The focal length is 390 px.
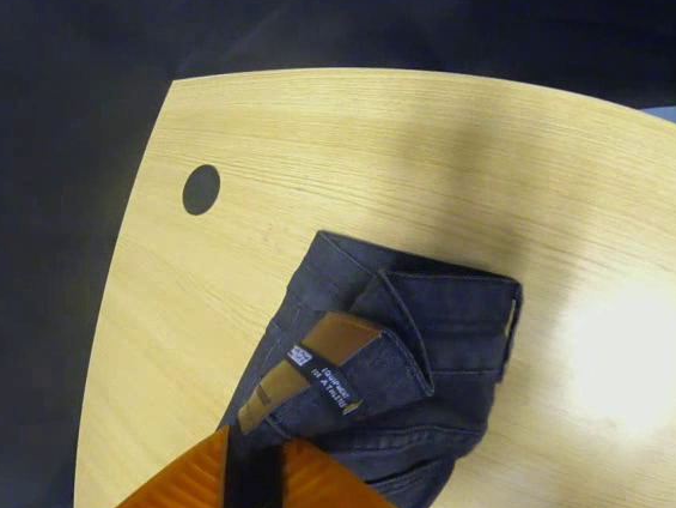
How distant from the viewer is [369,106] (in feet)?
0.910

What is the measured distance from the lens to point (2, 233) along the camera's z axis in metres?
0.279

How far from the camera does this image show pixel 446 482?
19.7 cm

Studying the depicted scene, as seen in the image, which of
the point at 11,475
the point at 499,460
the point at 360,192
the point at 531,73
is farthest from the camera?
the point at 531,73

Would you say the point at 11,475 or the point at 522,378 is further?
the point at 11,475

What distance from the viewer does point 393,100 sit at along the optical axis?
0.878 ft

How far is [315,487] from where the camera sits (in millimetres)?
93

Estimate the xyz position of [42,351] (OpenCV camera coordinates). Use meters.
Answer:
(-0.360, 0.138, 0.356)

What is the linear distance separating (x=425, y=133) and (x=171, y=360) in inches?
12.59

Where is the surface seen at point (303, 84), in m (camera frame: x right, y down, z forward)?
(-0.023, -0.172, 0.313)

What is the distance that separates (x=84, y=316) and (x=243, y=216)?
285mm

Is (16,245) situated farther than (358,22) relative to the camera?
No

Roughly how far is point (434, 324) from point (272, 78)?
0.290m

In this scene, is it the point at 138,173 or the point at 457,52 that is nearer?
the point at 138,173

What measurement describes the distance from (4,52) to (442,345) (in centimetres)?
45.8

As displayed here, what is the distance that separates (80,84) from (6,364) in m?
0.389

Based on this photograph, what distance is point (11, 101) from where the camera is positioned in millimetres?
240

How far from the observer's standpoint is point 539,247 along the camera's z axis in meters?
0.205

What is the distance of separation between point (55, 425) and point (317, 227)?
51.4cm

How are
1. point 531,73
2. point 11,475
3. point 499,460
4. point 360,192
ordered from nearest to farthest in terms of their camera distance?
point 499,460, point 360,192, point 11,475, point 531,73

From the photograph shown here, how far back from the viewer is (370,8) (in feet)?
1.608

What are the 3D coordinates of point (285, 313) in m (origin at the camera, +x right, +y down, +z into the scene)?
(-0.038, 0.050, 0.278)

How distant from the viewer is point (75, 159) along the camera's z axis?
0.334 m
